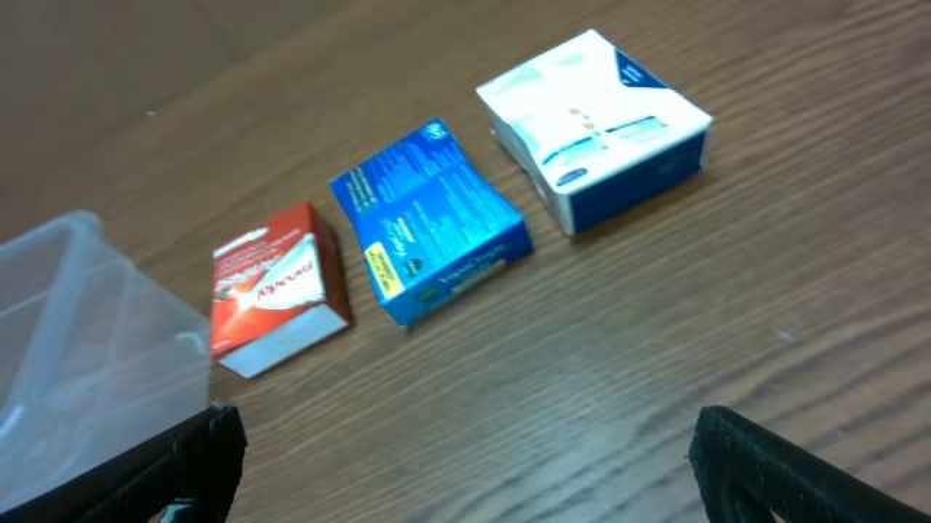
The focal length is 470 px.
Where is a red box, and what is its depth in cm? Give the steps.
Position in the image: (280, 307)
Edge pixels: (211, 324), (337, 256)
Size in the image = √((337 − 211)² + (324 − 256)²) = 143 px
Real size ≈ 7.8 cm
Depth = focal length × real size / size in the image = 470 × 7.8 / 143 = 25.6 cm
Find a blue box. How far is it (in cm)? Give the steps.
Position in the image: (441, 230)
Edge pixels: (364, 254), (486, 183)
Size in the image = √((486 − 364)² + (254 − 183)²) = 141 px
Real size ≈ 7.4 cm
Depth = focal length × real size / size in the image = 470 × 7.4 / 141 = 24.7 cm
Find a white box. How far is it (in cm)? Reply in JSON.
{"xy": [600, 130], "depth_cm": 23.2}
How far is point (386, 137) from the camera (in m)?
0.36
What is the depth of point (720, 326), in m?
0.20
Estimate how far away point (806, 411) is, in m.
0.17
